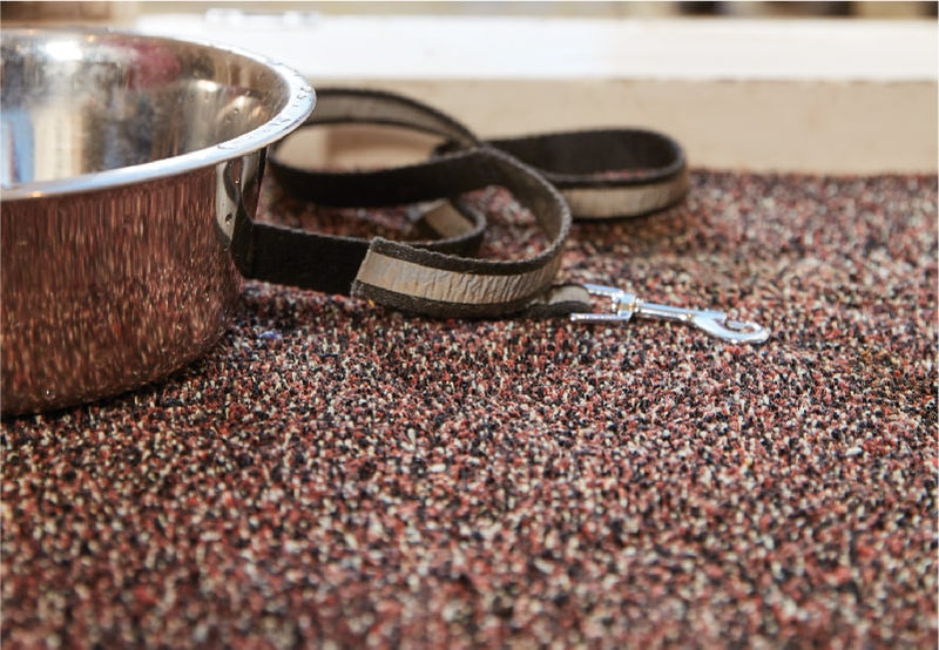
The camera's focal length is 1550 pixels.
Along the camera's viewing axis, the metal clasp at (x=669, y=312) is 54 centimeters out.
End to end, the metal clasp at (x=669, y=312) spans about 7 centimeters.
